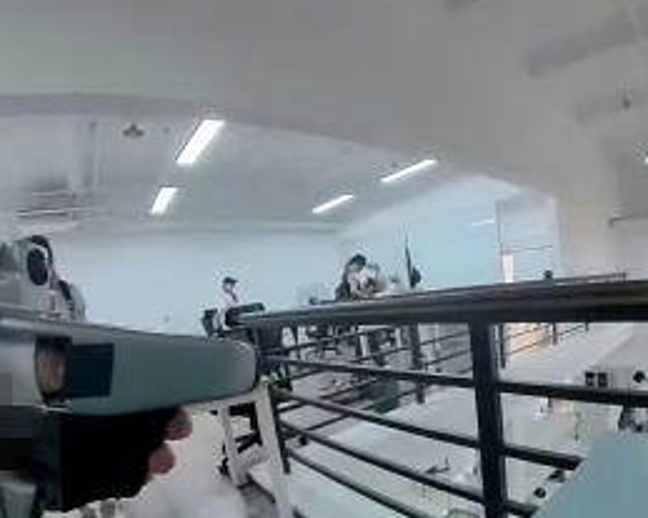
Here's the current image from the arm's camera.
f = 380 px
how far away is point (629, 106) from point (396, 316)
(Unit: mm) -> approx. 4936 mm
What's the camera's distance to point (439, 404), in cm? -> approx. 253.2 cm
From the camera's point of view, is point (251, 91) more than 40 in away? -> yes
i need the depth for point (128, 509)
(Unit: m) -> approx. 1.933 m
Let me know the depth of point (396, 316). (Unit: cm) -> approx. 106.8 cm
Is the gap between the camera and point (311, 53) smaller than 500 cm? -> yes
